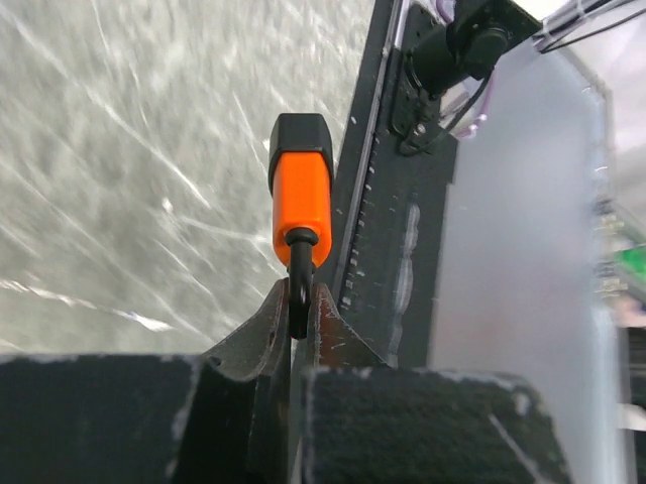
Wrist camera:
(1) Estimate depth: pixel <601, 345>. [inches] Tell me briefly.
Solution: 25in or so.
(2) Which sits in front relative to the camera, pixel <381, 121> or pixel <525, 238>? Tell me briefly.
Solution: Pixel <381, 121>, I think.
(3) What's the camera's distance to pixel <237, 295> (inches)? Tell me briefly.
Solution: Maybe 12in.
